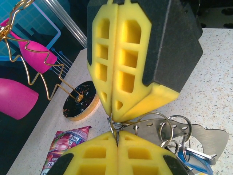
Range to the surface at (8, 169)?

49.2 cm.

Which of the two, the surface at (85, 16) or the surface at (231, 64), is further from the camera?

The surface at (85, 16).

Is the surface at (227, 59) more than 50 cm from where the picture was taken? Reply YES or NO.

NO.

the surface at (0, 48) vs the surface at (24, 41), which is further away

The surface at (0, 48).

